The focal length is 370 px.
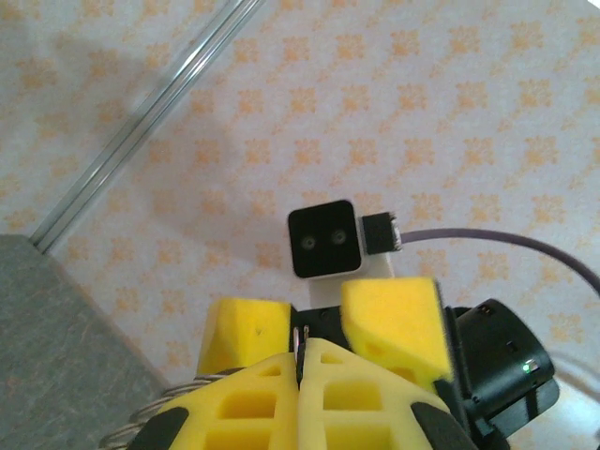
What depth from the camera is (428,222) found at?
0.616 metres

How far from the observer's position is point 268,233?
65.8cm

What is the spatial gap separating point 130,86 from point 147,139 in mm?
104

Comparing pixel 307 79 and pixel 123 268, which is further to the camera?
pixel 123 268

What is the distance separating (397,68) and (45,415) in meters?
0.713

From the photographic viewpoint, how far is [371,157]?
0.634 meters

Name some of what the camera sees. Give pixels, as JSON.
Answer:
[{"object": "keyring", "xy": [139, 415]}]

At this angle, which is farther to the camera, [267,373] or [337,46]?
[337,46]

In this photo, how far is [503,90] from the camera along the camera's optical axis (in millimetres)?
599

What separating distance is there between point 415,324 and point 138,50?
62.8cm

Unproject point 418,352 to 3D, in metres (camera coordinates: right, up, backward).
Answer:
(0.035, -0.036, -0.105)

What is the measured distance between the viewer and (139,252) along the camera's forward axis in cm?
69.4

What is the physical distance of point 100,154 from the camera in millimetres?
677

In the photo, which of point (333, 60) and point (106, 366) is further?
point (333, 60)

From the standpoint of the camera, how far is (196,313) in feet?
2.207

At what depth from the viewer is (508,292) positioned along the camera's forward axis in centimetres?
59.3

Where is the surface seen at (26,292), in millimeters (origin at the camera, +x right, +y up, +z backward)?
(-419, -103, -569)

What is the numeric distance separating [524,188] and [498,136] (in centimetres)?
9.5
